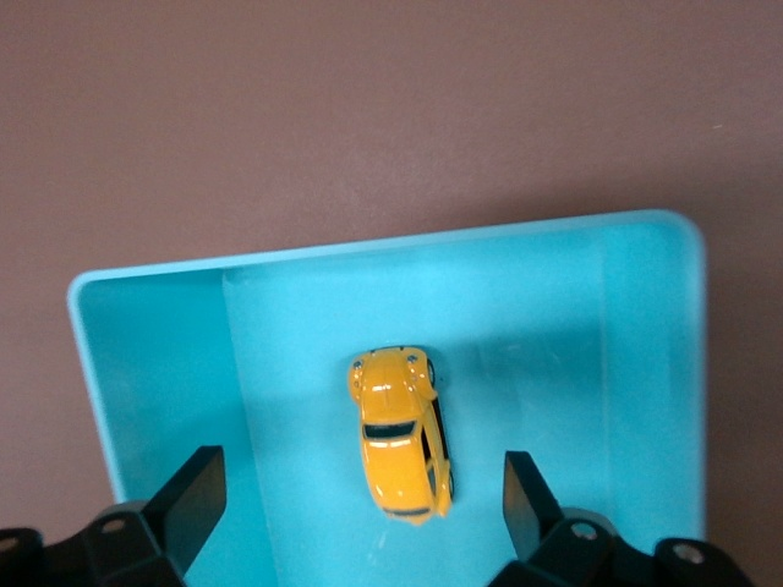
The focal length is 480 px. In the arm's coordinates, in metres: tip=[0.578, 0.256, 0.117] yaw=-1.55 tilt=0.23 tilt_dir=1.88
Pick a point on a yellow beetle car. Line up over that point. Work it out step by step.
Yellow beetle car: at (400, 431)
Where the gripper would land: (416, 385)
Error right in the picture ≈ -0.006 m
Error up in the picture ≈ -0.023 m
Picture right, in the arm's axes = (cos(yaw), sin(yaw)) = (cos(-1.55), sin(-1.55)) = (0.021, -1.000)
Picture up, in the arm's axes = (-sin(yaw), cos(yaw)) = (1.000, 0.021)
Move = error right · picture right + error up · picture up = -0.006 · (0.021, -1.000) + (-0.023) · (1.000, 0.021) = (-0.023, 0.006) m
Goal = tip + move = (0.578, 0.256) + (-0.023, 0.006) = (0.555, 0.262) m
Length of the move = √((-0.023)² + 0.006²) = 0.024 m
Lined up already (within 0.02 m)? 0.024 ≥ 0.02, so no
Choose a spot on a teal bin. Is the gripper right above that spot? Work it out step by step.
Teal bin: at (158, 367)
Where the gripper would land: (416, 385)
Error right in the picture ≈ -0.124 m
Error up in the picture ≈ 0.018 m
Picture right, in the arm's axes = (cos(yaw), sin(yaw)) = (cos(-1.55), sin(-1.55)) = (0.021, -1.000)
Picture up, in the arm's axes = (-sin(yaw), cos(yaw)) = (1.000, 0.021)
Move = error right · picture right + error up · picture up = -0.124 · (0.021, -1.000) + 0.018 · (1.000, 0.021) = (0.015, 0.124) m
Goal = tip + move = (0.578, 0.256) + (0.015, 0.124) = (0.593, 0.380) m
Length of the move = √(0.015² + 0.124²) = 0.125 m
Lined up (within 0.02 m)? 0.125 ≥ 0.02, so no
